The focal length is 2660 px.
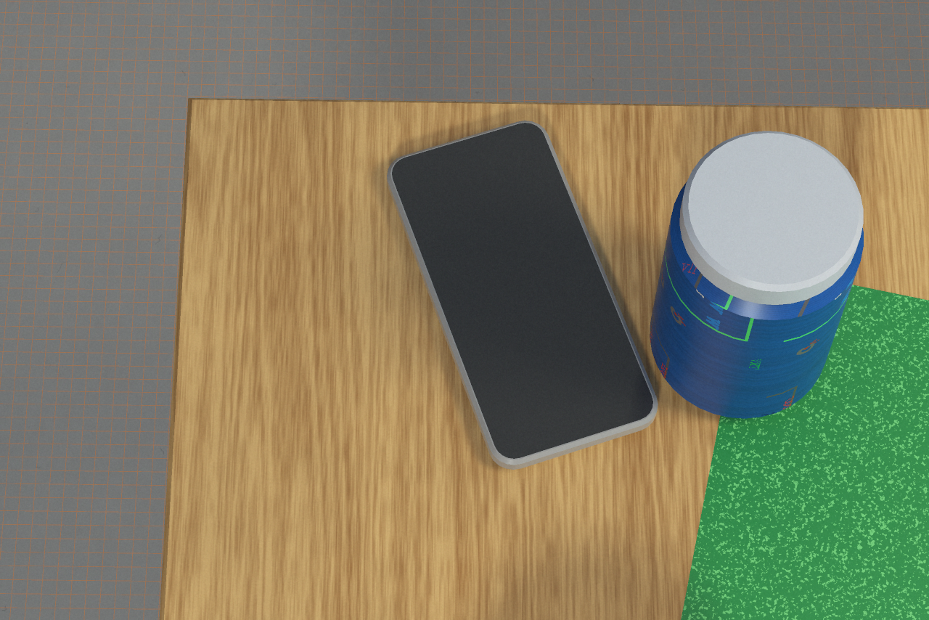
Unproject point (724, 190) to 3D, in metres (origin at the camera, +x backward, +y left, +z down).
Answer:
(-0.980, -0.096, -0.044)

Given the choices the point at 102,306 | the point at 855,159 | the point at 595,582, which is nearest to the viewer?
the point at 595,582

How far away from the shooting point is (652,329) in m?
1.07

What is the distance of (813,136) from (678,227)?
0.16 m

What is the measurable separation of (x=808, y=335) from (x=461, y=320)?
151mm

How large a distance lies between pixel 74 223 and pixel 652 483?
2.862 ft

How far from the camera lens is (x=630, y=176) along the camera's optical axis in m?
1.12

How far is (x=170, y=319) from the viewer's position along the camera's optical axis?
5.963 feet

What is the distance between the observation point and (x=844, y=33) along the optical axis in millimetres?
1927

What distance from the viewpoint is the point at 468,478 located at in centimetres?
105.6

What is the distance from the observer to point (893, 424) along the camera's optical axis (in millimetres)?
1070

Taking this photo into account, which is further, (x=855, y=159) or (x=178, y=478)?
(x=855, y=159)

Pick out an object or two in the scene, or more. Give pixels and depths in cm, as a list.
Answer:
- jar (755, 274): 96.5 cm

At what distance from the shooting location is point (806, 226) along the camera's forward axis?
97.4 cm

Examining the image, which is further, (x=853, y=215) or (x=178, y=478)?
(x=178, y=478)

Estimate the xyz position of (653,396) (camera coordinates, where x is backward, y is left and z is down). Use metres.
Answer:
(-1.064, -0.076, 0.035)

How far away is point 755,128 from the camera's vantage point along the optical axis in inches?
44.39

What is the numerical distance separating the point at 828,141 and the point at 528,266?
0.14m
